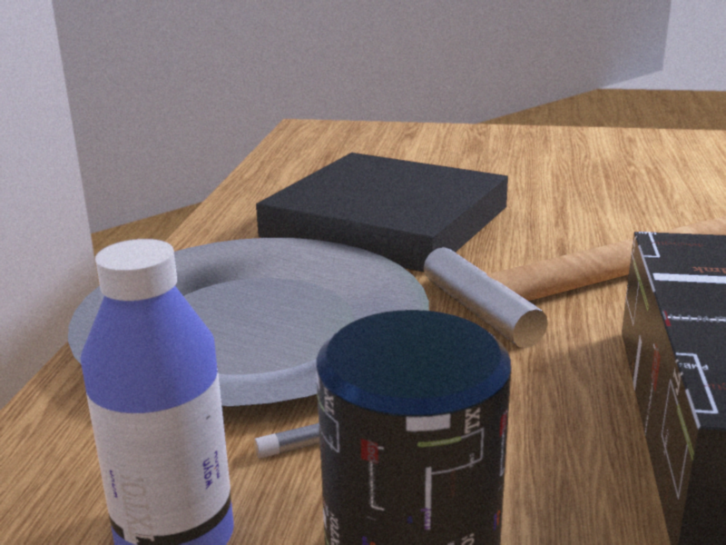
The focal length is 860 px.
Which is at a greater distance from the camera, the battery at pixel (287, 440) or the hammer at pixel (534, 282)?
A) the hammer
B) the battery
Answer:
A) the hammer
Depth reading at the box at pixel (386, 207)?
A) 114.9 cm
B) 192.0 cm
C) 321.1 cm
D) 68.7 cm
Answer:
D) 68.7 cm
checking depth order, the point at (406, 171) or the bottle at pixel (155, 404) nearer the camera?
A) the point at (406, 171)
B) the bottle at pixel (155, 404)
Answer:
B) the bottle at pixel (155, 404)
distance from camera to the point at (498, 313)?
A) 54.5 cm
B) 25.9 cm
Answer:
A) 54.5 cm
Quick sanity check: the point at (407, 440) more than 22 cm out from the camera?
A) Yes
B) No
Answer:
A) Yes
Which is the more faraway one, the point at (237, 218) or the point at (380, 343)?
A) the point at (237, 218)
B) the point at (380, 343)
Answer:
A) the point at (237, 218)
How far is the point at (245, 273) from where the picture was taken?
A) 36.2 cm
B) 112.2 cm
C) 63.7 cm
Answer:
C) 63.7 cm
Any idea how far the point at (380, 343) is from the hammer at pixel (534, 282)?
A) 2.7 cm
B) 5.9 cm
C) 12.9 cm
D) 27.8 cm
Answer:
D) 27.8 cm
